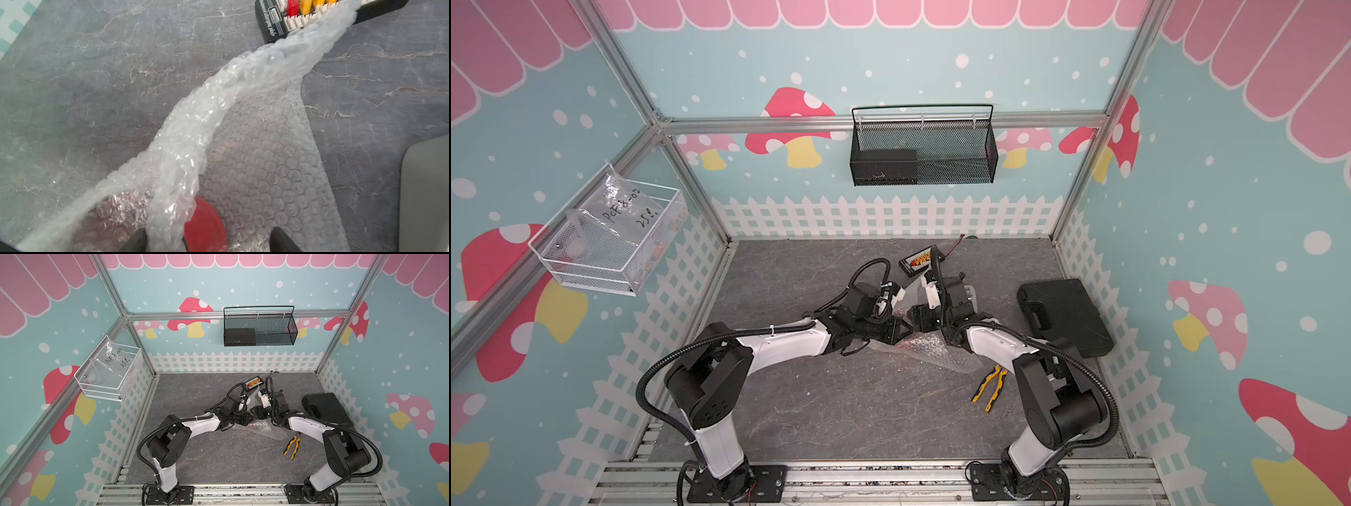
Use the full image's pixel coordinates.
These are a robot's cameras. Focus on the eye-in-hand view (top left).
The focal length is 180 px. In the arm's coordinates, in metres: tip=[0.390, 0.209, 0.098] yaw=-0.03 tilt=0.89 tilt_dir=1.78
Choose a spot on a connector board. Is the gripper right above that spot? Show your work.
Connector board: at (326, 6)
Where the gripper would land: (236, 232)
Error right in the image ≈ 0.115 m
Error up in the image ≈ 0.217 m
Image right, in the arm's axes = (cos(yaw), sin(yaw)) = (cos(-0.03), sin(-0.03)) = (1.000, -0.030)
Image up, in the arm's axes = (-sin(yaw), cos(yaw)) = (0.030, 1.000)
Move = error right × image right + error up × image up = 0.115 × (1.000, -0.030) + 0.217 × (0.030, 1.000) = (0.122, 0.214) m
Goal = tip + move = (0.390, 0.209) + (0.122, 0.214) = (0.512, 0.423) m
Length of the move = √(0.122² + 0.214²) = 0.246 m
Lined up (within 0.02 m)? 0.246 ≥ 0.02, so no
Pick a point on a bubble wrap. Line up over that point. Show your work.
Bubble wrap: at (264, 156)
Where the gripper would land: (236, 232)
Error right in the image ≈ 0.032 m
Error up in the image ≈ 0.067 m
Image right, in the arm's axes = (cos(yaw), sin(yaw)) = (cos(-0.03), sin(-0.03)) = (1.000, -0.030)
Image up, in the arm's axes = (-sin(yaw), cos(yaw)) = (0.030, 1.000)
Move = error right × image right + error up × image up = 0.032 × (1.000, -0.030) + 0.067 × (0.030, 1.000) = (0.034, 0.066) m
Goal = tip + move = (0.390, 0.209) + (0.034, 0.066) = (0.424, 0.275) m
Length of the move = √(0.034² + 0.066²) = 0.074 m
Lined up to begin with (within 0.02 m)? 0.074 ≥ 0.02, so no
